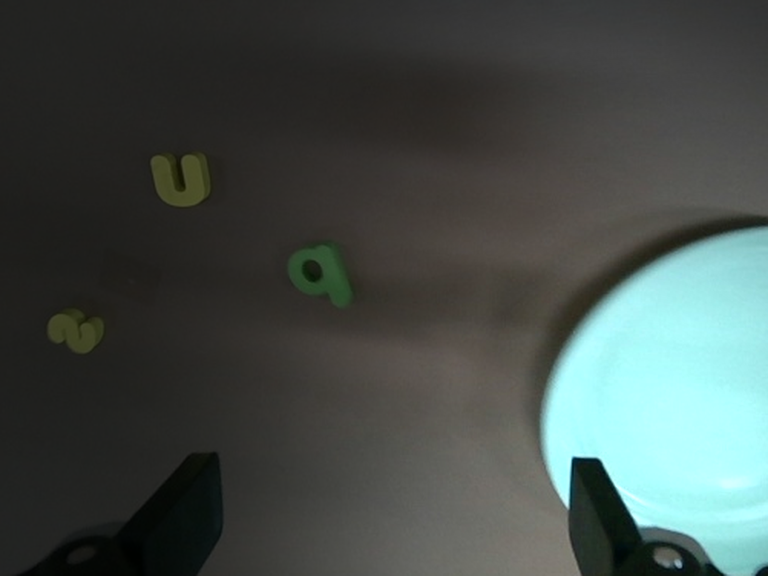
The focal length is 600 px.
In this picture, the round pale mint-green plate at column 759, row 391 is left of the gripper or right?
From what I can see, right.
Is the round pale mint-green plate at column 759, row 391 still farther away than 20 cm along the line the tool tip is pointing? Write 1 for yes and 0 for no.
0
